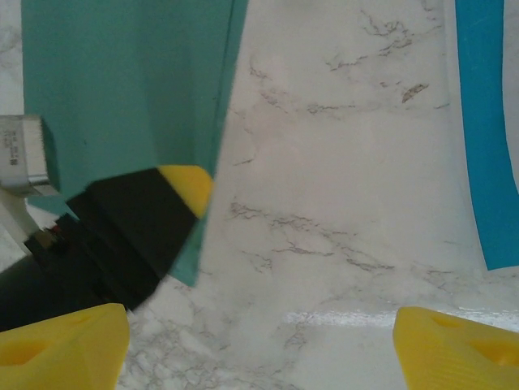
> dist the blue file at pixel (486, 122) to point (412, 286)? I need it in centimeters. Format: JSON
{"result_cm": 10.2}
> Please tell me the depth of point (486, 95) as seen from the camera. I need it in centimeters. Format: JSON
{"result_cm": 16.0}
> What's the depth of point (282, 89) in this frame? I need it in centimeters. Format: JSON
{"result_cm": 21.3}
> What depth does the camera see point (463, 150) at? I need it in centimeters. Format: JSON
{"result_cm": 16.9}
